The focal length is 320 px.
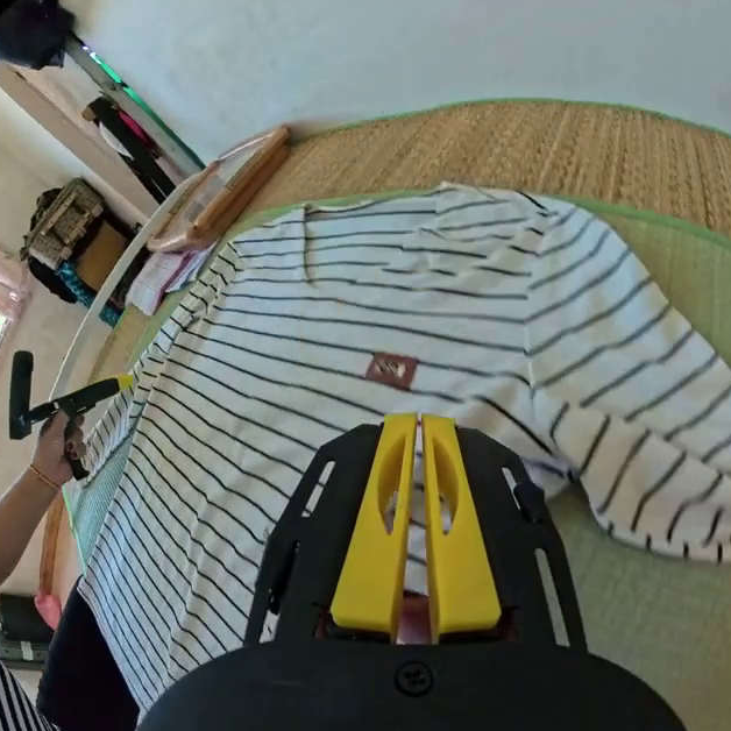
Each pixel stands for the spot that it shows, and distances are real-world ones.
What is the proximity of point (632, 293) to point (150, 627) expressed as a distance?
0.56 metres

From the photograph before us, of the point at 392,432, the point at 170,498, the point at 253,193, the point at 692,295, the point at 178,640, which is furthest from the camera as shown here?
the point at 253,193

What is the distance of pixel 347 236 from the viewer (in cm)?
35.3

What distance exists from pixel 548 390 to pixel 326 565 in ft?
0.53

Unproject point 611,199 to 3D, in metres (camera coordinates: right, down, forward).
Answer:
(0.212, -0.164, 0.227)

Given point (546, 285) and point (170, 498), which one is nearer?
point (546, 285)

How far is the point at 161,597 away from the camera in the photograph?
0.873 feet

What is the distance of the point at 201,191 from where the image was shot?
2.402ft

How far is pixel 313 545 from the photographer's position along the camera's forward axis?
0.221 feet

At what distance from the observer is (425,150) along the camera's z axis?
1.289 ft

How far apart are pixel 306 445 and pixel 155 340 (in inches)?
14.95

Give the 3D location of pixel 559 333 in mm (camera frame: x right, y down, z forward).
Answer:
(125, -25, 190)

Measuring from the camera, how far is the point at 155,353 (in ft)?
1.53

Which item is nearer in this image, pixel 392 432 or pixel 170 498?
pixel 392 432

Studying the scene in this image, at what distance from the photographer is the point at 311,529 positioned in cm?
7.1

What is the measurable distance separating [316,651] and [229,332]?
0.39 metres

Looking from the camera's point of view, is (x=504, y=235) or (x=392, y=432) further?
(x=504, y=235)

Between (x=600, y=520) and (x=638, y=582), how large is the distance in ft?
0.15

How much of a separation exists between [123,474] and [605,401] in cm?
57.8

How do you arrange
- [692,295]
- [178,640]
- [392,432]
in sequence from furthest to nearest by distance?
[178,640], [692,295], [392,432]

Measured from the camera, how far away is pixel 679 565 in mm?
96

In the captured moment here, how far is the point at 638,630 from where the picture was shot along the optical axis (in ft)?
0.30

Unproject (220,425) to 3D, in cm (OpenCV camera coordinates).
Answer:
(-15.1, 5.6, 31.9)
